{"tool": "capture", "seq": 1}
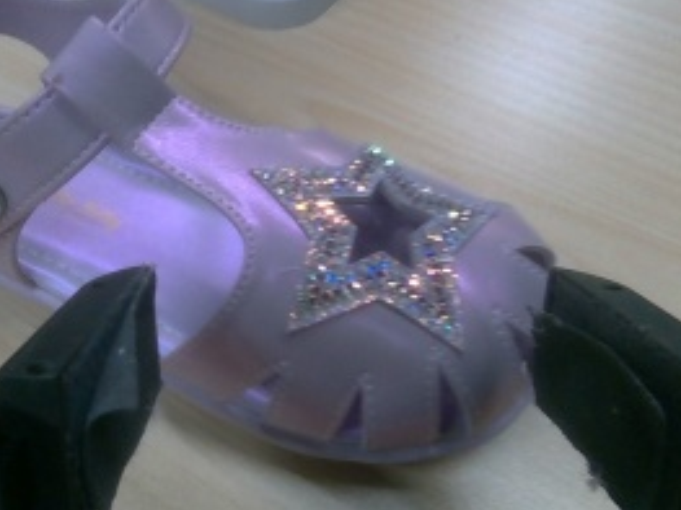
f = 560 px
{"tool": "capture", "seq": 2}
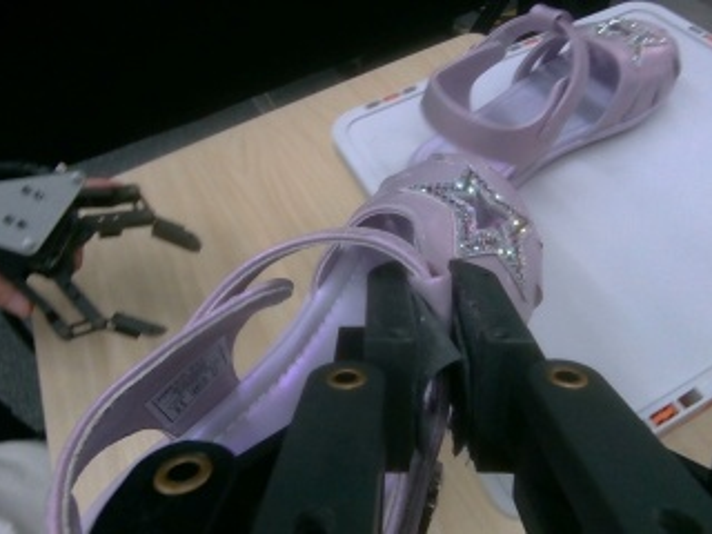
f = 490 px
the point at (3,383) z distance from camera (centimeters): 127
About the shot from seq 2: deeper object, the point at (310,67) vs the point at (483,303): point at (310,67)
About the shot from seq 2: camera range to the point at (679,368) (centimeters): 21
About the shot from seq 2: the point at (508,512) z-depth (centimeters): 32
